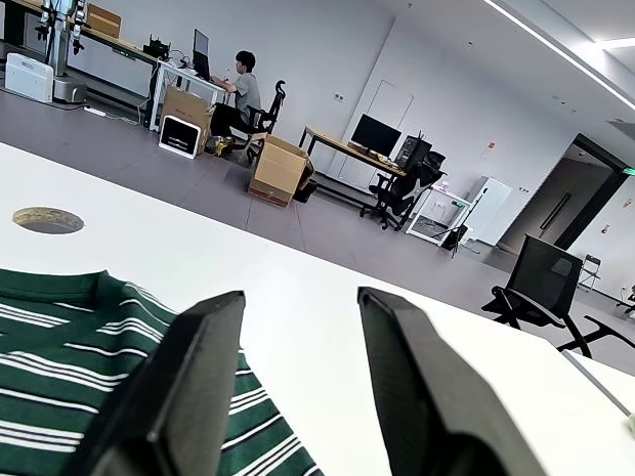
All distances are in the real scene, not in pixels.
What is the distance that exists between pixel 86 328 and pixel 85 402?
2.47 inches

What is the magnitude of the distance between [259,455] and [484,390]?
0.18 m

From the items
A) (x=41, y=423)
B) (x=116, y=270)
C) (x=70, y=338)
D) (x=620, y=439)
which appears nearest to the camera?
(x=41, y=423)

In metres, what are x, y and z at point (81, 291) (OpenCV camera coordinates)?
(-0.176, 0.040, 0.227)

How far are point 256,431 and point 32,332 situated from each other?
15.5 cm

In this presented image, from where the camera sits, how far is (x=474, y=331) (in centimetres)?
53.3

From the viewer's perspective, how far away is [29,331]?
18.5 centimetres

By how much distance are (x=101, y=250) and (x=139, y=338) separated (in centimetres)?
14.1

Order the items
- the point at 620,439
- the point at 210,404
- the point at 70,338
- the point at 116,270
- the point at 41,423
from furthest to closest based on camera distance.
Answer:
the point at 620,439
the point at 116,270
the point at 70,338
the point at 41,423
the point at 210,404

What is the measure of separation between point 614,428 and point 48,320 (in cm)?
69.4

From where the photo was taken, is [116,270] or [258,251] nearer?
[116,270]

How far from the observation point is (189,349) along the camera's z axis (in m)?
0.06

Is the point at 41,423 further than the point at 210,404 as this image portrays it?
Yes

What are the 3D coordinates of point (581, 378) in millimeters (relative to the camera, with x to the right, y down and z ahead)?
(472, 251, 543)

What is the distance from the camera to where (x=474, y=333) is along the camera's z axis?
1.735ft

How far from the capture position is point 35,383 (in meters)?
0.15

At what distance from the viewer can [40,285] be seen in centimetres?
21.7

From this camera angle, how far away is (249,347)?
26.6cm

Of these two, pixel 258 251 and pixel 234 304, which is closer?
pixel 234 304

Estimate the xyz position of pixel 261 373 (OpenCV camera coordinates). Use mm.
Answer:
(-46, 111, 245)

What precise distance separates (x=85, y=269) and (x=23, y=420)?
156 mm

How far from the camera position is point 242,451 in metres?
0.18

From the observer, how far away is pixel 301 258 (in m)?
0.46
